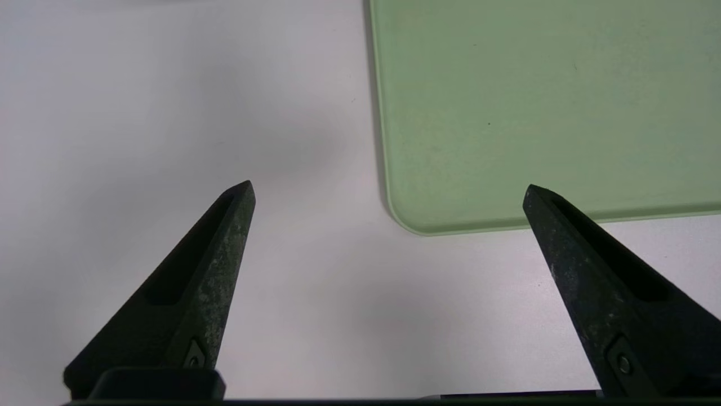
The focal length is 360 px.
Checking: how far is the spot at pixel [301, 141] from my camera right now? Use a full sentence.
Seen from the camera, the spot at pixel [301, 141] lies at a depth of 12.4 inches.
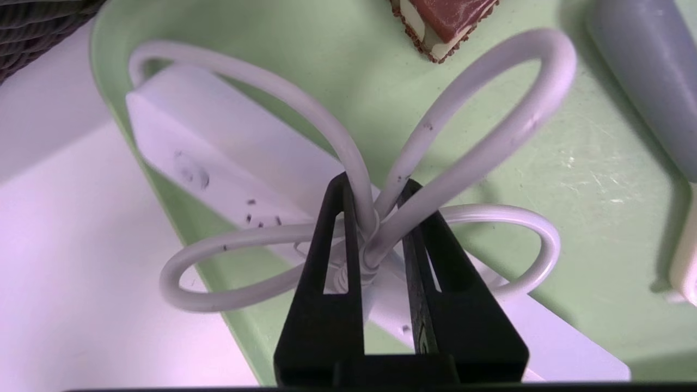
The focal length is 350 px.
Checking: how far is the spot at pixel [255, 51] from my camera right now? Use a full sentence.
Seen from the camera, the spot at pixel [255, 51] lies at a depth of 6.7 inches.
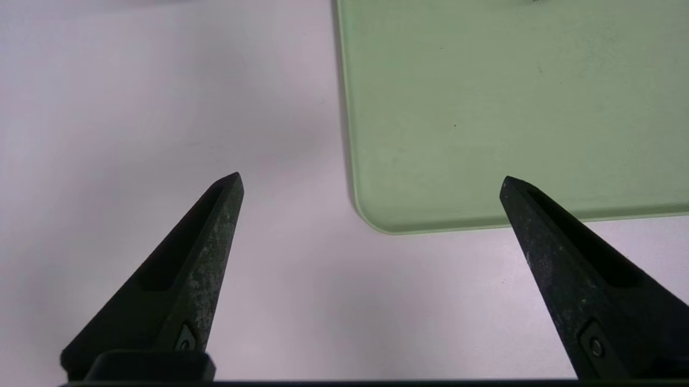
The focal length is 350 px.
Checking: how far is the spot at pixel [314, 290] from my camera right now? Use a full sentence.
Seen from the camera, the spot at pixel [314, 290] lies at a depth of 12.4 inches.
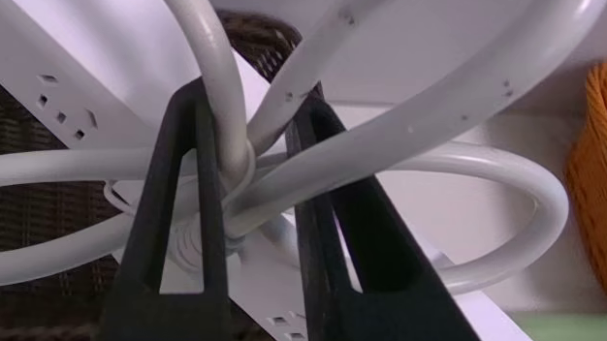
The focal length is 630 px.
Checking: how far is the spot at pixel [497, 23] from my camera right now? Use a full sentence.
Seen from the camera, the spot at pixel [497, 23] lies at a depth of 16.9 inches.
